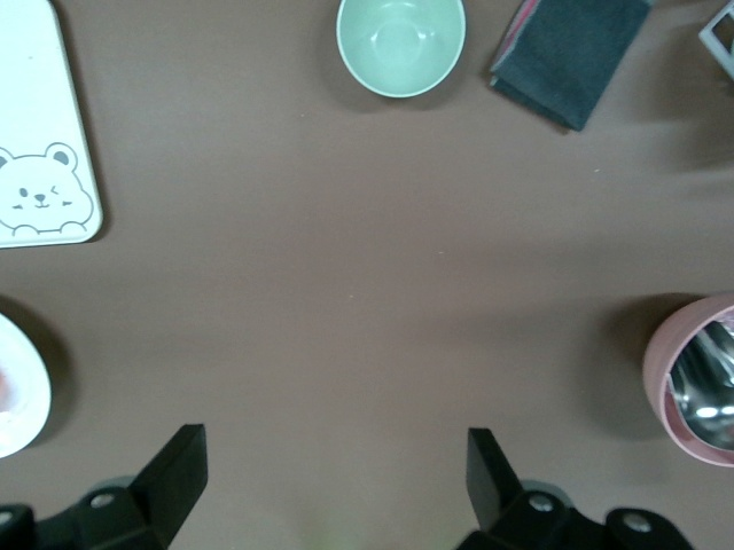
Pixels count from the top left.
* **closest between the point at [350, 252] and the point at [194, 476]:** The point at [194, 476].
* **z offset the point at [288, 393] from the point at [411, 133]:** 0.080 m.
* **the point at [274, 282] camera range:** 0.536 m.
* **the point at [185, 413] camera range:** 0.581 m.
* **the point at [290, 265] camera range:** 0.530 m.
